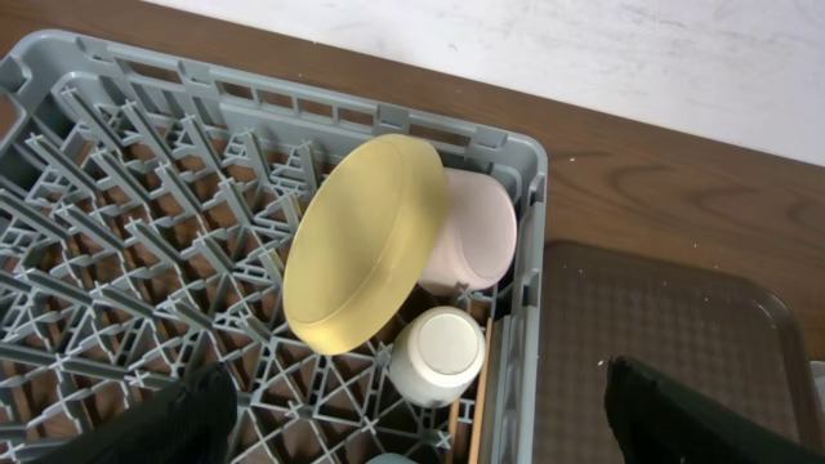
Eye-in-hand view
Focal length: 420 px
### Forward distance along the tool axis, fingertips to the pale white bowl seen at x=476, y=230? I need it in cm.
24.0cm

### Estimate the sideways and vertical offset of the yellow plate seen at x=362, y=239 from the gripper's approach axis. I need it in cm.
3.6cm left and 5.8cm down

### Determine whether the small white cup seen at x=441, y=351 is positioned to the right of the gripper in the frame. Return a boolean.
true

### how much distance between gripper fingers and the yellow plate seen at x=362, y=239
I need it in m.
0.197m

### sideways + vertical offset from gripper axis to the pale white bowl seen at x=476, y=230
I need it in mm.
50mm right and 78mm down

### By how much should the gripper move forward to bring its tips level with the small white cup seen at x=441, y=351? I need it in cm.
15.9cm

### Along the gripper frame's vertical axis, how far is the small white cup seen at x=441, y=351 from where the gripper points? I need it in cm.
13.4cm down

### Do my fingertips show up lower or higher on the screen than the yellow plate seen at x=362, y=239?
lower

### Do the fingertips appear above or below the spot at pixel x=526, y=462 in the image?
above

